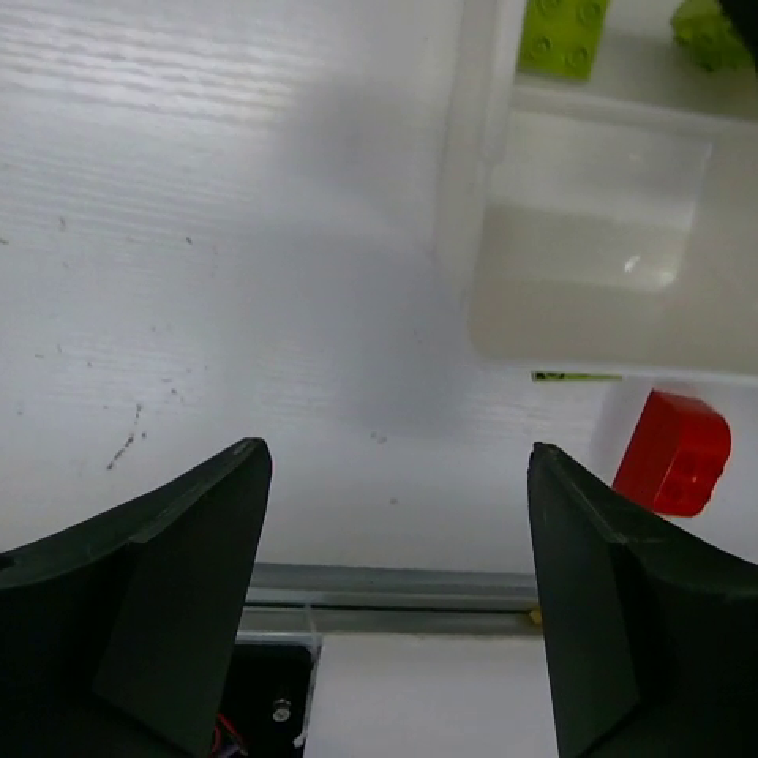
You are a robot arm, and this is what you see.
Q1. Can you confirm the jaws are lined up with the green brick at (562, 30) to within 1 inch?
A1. no

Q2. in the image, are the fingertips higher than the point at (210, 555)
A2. yes

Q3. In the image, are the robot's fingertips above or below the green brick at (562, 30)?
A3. below

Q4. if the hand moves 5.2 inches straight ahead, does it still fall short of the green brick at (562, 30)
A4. yes

